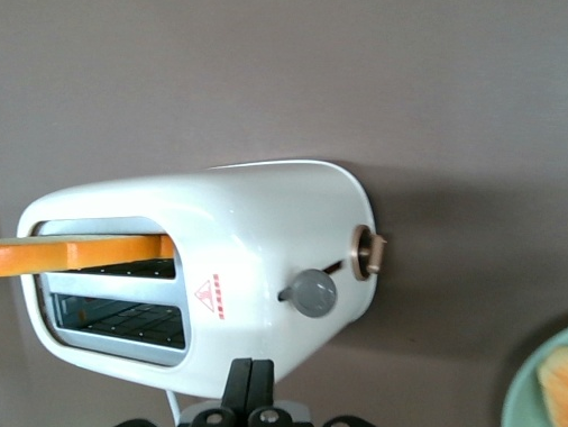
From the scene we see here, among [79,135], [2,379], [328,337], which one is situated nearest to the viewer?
[328,337]

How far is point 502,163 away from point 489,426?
192 mm

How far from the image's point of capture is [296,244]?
0.233 metres

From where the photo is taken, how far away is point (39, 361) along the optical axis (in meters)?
0.622

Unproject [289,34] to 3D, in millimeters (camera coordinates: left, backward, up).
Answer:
(-4, -358, 146)

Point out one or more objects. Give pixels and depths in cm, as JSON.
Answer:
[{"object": "toaster button", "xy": [313, 293], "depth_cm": 20.8}]

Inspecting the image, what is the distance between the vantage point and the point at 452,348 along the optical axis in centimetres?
31.9

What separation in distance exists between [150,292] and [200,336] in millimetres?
45

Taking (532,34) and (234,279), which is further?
(532,34)

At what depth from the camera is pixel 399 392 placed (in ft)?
1.128

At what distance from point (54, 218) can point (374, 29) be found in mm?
261

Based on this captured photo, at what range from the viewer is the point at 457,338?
1.037 ft

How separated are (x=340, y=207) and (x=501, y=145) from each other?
0.376 feet

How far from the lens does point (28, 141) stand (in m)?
0.559

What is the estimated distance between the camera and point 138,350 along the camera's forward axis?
264 mm

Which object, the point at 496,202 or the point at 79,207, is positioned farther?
the point at 496,202

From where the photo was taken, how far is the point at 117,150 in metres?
0.476

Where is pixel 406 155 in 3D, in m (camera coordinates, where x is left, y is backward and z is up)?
(-0.091, -0.320, 0.042)
